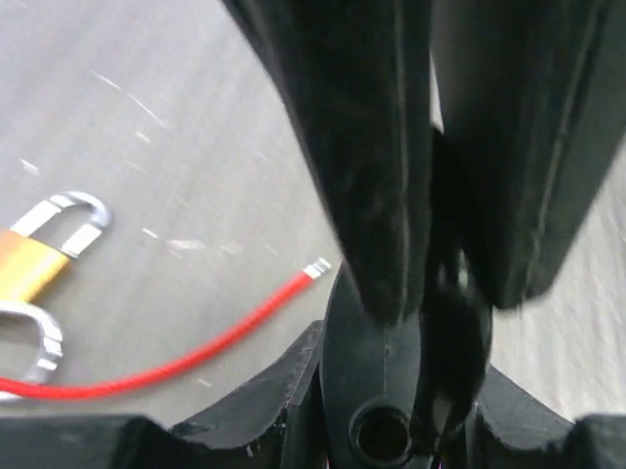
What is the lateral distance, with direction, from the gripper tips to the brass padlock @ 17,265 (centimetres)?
left: 18.6 centimetres

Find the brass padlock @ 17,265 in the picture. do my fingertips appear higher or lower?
lower

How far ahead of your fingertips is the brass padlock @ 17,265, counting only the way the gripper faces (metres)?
0.082 metres

